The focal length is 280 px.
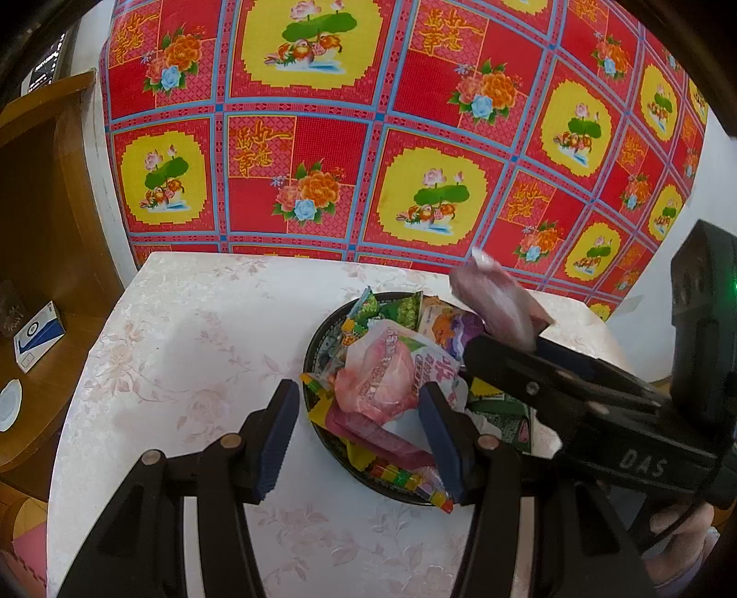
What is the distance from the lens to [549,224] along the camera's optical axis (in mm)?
287

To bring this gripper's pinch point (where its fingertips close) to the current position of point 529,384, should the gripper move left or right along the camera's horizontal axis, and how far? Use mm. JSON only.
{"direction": "right", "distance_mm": 63}

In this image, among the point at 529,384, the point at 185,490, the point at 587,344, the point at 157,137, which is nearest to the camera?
the point at 185,490

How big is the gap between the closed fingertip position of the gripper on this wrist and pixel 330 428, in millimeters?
27

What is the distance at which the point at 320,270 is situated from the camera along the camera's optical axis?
281mm

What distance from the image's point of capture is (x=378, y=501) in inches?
5.62

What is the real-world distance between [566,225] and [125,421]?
50.3 centimetres

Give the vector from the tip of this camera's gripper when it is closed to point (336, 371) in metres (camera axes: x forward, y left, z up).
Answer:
(0.039, 0.012, -0.001)

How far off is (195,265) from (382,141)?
22.0 cm

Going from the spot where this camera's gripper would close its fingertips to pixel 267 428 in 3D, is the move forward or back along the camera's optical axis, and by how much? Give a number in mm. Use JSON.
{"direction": "back", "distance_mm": 48}

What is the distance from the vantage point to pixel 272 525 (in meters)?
0.122

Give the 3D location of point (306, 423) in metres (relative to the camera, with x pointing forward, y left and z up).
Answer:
(0.171, 0.032, -0.071)

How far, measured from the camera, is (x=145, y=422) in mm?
141

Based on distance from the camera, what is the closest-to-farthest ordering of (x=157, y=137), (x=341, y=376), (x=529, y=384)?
(x=529, y=384) → (x=341, y=376) → (x=157, y=137)

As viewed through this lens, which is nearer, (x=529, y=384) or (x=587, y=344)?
(x=529, y=384)

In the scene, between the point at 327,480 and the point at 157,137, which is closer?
the point at 327,480

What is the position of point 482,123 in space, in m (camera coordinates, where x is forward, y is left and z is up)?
(0.205, -0.120, 0.183)

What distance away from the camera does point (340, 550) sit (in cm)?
11.8

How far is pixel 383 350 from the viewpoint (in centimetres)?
14.6

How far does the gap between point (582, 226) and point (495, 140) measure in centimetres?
19.4

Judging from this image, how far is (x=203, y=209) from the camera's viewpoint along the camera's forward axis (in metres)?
0.259

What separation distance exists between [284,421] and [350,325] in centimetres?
10.5

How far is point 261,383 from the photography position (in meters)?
0.184

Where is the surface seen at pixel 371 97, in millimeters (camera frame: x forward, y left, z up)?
(192, -13, 188)

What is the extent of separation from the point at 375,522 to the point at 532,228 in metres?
0.350

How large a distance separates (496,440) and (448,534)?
0.380ft
